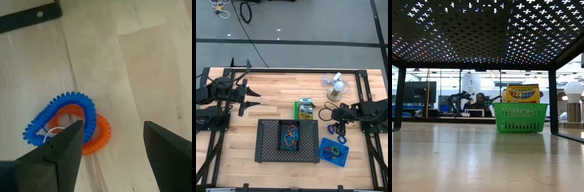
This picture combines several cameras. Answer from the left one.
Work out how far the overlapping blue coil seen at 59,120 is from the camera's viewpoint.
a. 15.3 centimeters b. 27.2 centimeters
a
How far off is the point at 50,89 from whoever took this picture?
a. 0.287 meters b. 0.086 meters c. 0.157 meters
c
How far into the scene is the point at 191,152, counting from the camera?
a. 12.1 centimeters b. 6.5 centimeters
b
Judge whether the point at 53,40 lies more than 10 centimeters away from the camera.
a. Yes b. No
a
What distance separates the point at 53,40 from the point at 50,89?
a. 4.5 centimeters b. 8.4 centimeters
a
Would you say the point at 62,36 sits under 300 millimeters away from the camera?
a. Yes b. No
a
